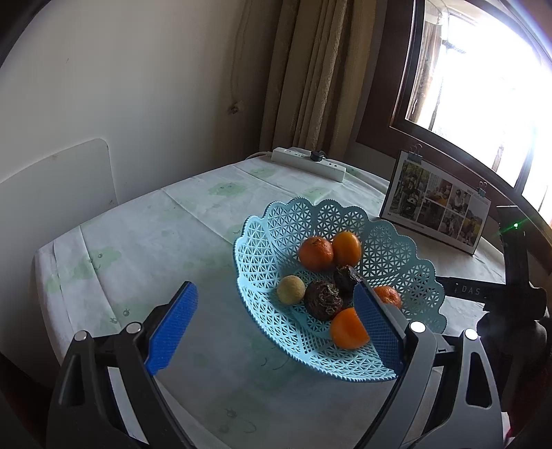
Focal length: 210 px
[request] Compared with the small pale yellow fruit at (291, 289), does the white power strip have more room between it and the photo's bottom edge?
[a] yes [b] no
[reply] [a] yes
[request] Suppose the photo collage board at (436, 204) gets nudged to the right in the picture; would it end up more centred?
[a] no [b] yes
[reply] [a] no
[request] If pixels are streamed from the bottom row upward, does the small pale yellow fruit at (291, 289) arrive after the white power strip?
[a] yes [b] no
[reply] [b] no
